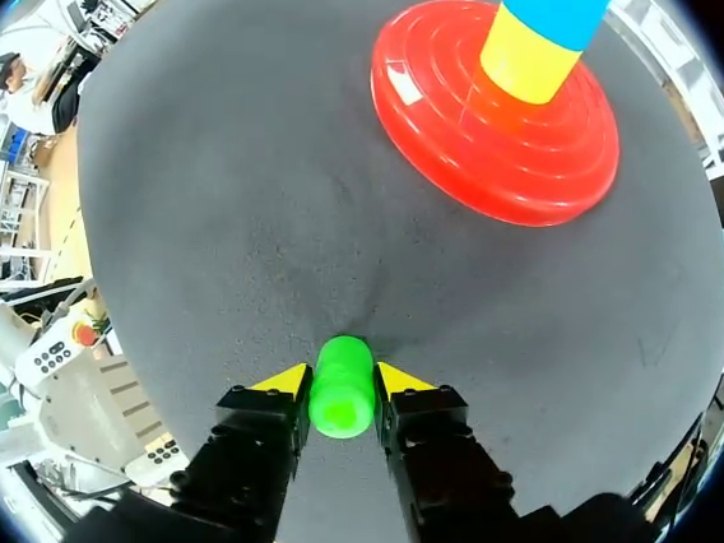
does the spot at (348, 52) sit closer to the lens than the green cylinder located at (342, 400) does Nope
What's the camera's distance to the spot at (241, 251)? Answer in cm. Approx. 13.9 cm
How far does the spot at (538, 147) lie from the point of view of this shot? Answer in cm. Approx. 9.8 cm
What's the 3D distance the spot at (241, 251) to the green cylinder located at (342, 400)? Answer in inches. Approx. 3.9 in
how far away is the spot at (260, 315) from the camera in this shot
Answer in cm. Approx. 13.7 cm
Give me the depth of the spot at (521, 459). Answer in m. Approx. 0.116 m
